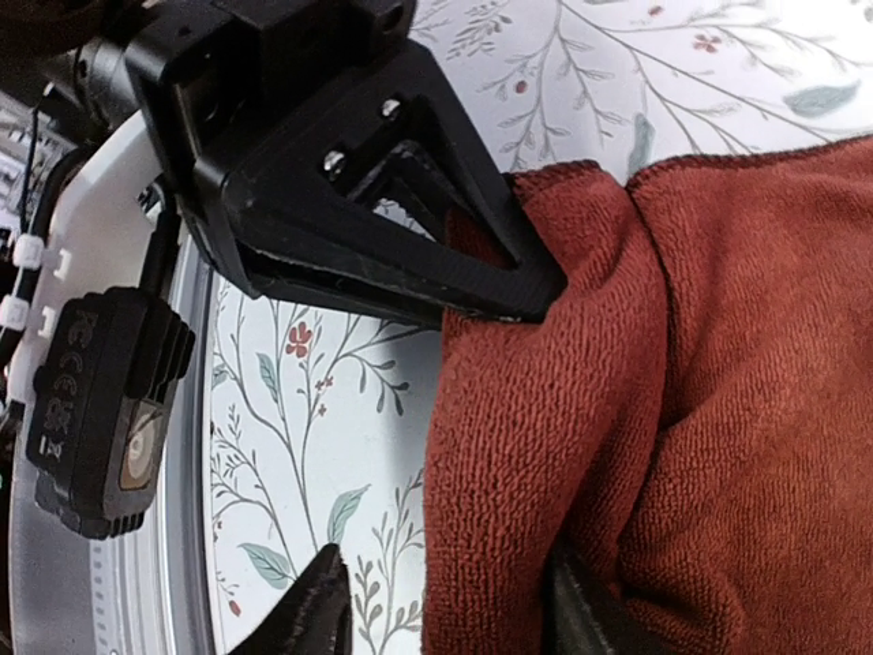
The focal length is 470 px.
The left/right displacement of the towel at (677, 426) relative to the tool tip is 5.5 centimetres right.
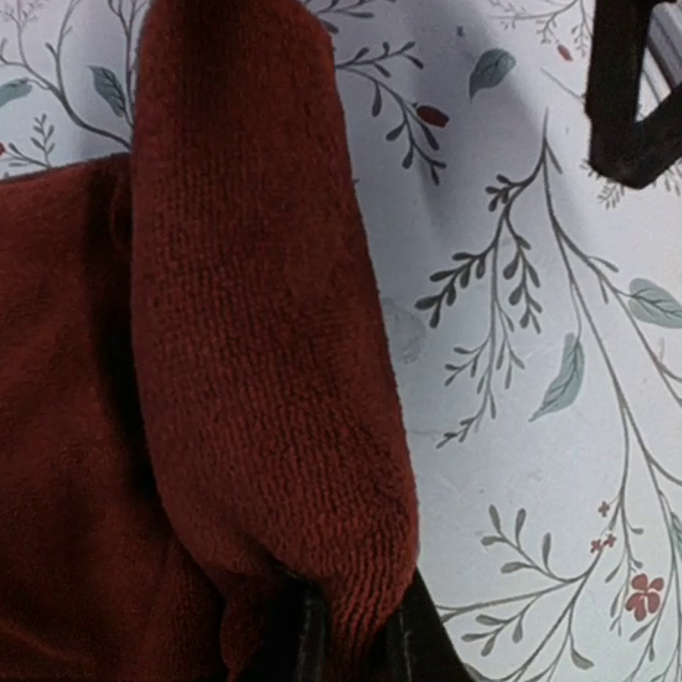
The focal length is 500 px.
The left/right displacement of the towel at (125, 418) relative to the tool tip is 5.3 centimetres left.
